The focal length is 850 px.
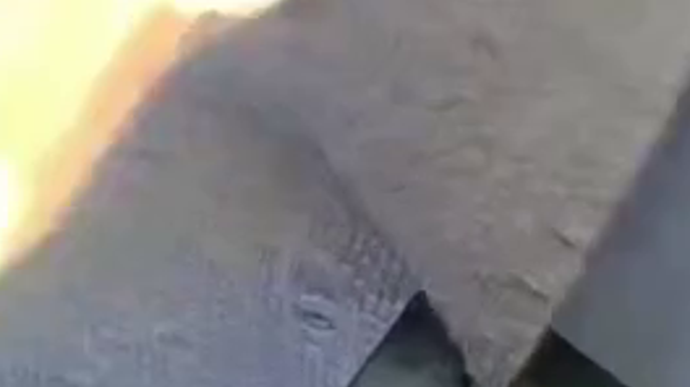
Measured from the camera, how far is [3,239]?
9.70 inches

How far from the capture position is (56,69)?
0.271 metres

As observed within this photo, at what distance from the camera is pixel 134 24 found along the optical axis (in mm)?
281

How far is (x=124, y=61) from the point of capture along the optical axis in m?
0.275

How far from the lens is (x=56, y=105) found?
0.266 meters

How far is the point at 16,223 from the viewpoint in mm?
249

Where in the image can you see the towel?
(516,92)

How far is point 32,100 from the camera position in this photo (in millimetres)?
265

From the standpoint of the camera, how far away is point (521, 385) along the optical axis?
7.8cm
